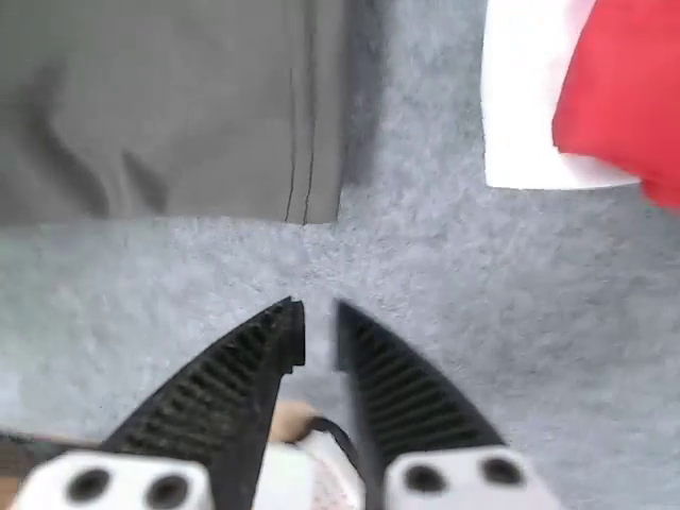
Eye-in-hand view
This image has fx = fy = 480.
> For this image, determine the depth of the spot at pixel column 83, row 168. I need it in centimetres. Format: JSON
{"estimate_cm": 19.3}
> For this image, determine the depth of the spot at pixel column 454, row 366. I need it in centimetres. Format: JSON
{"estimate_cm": 23.4}
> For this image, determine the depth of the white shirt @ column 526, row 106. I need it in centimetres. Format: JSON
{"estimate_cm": 14.9}
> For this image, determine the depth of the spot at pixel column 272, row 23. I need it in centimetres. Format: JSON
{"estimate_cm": 16.0}
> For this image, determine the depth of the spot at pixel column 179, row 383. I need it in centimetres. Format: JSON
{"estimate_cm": 9.8}
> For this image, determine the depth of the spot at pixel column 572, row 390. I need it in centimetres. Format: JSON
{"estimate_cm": 23.8}
